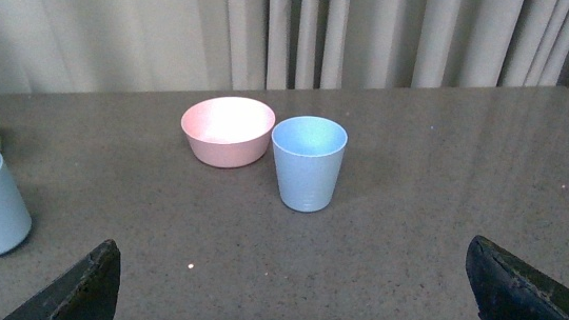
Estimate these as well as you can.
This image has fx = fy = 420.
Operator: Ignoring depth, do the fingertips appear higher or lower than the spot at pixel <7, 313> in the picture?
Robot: higher
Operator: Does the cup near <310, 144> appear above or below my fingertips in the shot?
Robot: above
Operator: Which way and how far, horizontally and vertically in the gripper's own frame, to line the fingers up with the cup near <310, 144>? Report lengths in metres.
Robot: 0.049 m to the right, 0.153 m down
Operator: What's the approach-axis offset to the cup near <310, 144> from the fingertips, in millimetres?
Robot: about 334 mm
